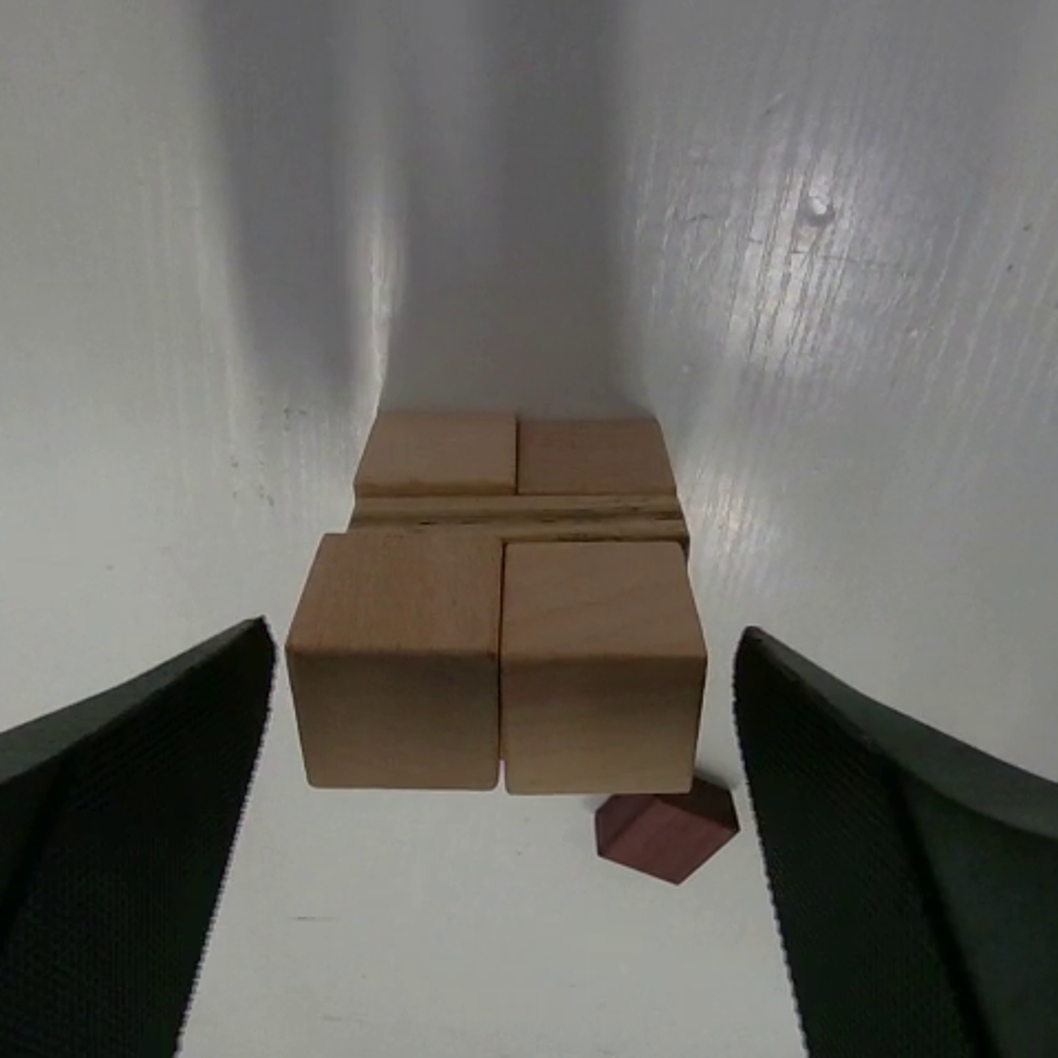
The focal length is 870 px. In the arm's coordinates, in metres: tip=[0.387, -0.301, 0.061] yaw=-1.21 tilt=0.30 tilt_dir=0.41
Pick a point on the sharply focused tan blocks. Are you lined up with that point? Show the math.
Sharply focused tan blocks: at (492, 662)
Spot straight below the gripper: (498, 637)
Offset right in the picture ≈ 0.001 m
Offset up in the picture ≈ 0.015 m, after correcting for the viewing angle (in raw pixels, the point is below the landing spot)
Picture right, in the arm's axes = (cos(yaw), sin(yaw)) = (cos(-1.21), sin(-1.21)) = (0.353, -0.936)
Picture up, in the arm's axes = (-sin(yaw), cos(yaw)) = (0.936, 0.353)
Move = offset right * picture right + offset up * picture up = 0.001 * (0.353, -0.936) + 0.015 * (0.936, 0.353) = (0.014, 0.004) m
Target = tip + move = (0.387, -0.301) + (0.014, 0.004) = (0.401, -0.297) m
Distance to move = sqrt(0.014^2 + 0.004^2) = 0.015 m
Lined up (within 0.02 m)? 0.015 < 0.02, so yes
